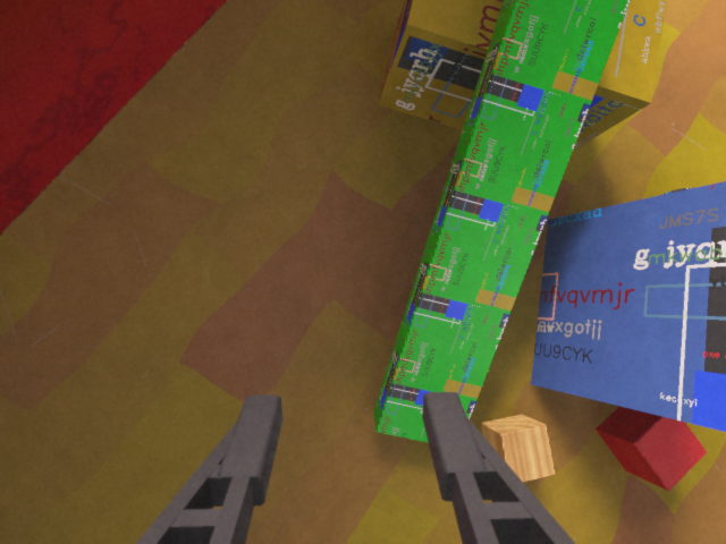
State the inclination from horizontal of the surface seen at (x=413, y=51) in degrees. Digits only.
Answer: 90
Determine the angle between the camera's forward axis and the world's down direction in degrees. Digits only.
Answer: 10
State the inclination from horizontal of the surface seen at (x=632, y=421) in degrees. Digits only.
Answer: 90
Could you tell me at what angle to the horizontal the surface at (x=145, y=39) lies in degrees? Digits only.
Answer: 90
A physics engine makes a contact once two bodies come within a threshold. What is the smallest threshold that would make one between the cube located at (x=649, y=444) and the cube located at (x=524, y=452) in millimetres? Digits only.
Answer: 48
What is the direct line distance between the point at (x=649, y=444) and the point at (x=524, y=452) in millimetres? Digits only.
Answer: 74
